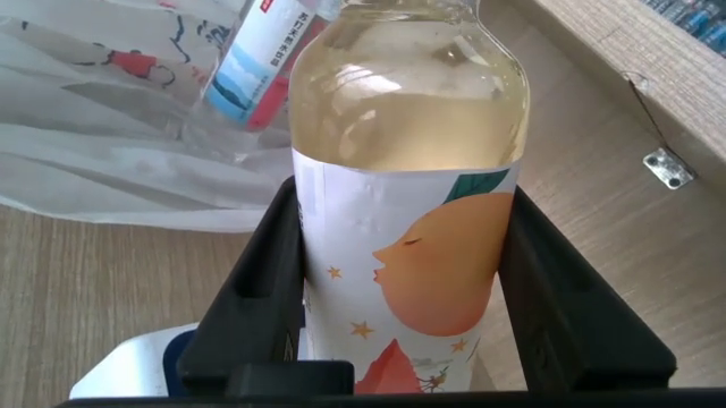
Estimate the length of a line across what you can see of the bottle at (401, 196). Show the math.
Physical size ≈ 5.3 cm
Opposite edges: (298, 196), (512, 196)
Size in the image = 512 − 298 = 214 px
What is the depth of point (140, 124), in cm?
27.7
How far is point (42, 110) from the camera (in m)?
0.231
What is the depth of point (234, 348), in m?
0.068
